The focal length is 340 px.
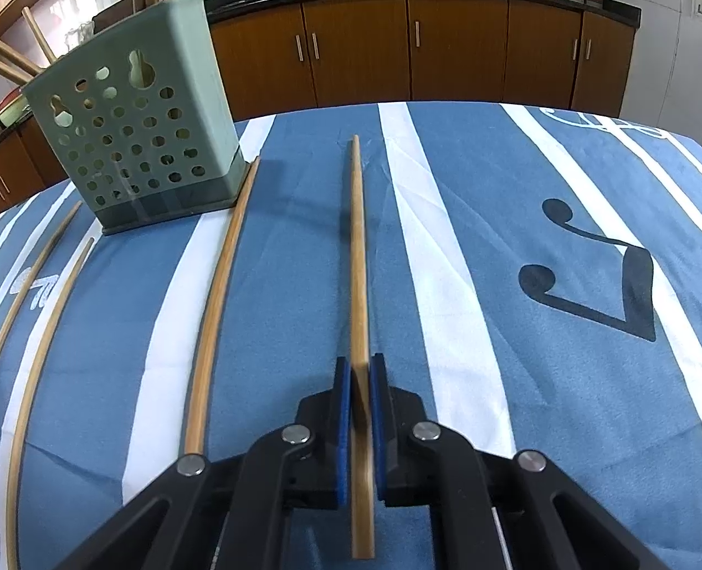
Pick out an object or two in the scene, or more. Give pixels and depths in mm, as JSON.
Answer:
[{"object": "green holder", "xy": [139, 116], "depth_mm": 157}]

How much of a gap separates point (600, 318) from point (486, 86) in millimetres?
1420

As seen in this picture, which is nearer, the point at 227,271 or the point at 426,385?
the point at 426,385

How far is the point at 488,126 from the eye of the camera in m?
0.268

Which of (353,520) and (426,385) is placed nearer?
(353,520)

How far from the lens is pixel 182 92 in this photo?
0.498 feet

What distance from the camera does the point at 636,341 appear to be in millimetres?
121

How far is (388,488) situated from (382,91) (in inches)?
55.24

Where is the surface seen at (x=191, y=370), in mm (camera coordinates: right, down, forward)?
(-73, 39, 140)

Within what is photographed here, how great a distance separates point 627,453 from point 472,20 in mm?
1431

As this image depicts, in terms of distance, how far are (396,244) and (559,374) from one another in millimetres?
104

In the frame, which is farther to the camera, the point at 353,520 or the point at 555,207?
the point at 555,207

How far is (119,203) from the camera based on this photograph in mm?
205

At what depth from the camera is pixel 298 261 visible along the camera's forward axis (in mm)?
177

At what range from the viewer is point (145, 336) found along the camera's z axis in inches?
6.10

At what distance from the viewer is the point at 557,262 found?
159mm

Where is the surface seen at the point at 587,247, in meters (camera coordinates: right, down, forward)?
(0.137, -0.022, 0.163)

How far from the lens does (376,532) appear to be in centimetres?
9.3
